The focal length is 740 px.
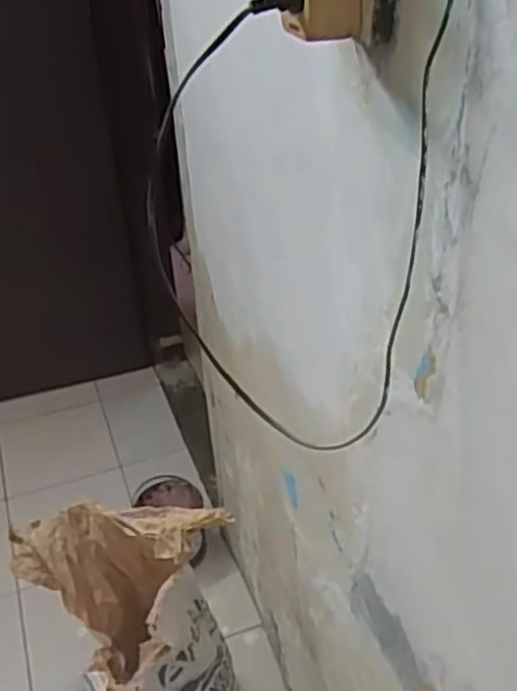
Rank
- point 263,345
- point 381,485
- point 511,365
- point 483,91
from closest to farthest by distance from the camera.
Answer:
point 483,91
point 511,365
point 381,485
point 263,345

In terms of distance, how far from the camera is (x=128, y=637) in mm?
1349

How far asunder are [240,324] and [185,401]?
3.902ft

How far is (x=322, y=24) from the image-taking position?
524mm

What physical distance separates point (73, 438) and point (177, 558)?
1058 millimetres

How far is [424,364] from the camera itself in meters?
0.597

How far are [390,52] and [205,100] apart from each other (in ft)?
1.789

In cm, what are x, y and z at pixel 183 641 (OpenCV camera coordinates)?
(-11.6, 46.6, 117.6)

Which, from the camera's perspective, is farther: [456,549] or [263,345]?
[263,345]

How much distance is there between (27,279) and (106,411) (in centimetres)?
42.6

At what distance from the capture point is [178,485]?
69.88 inches

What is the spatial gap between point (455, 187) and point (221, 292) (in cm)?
70.4

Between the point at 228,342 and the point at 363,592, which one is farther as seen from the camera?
the point at 228,342

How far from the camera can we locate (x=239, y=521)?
156.7 centimetres

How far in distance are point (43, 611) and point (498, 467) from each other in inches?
58.87

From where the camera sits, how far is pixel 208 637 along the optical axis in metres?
1.312

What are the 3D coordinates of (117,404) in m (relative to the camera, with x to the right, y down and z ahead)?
(-0.403, 0.171, 2.170)

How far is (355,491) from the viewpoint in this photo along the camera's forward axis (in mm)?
833

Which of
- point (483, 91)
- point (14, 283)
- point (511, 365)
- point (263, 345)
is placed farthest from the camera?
point (14, 283)

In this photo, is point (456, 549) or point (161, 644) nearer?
point (456, 549)

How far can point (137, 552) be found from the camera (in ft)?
3.992

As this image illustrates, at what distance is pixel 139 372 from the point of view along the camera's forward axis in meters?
2.281

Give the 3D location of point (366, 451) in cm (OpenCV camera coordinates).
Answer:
(11.0, 10.7, 74.9)
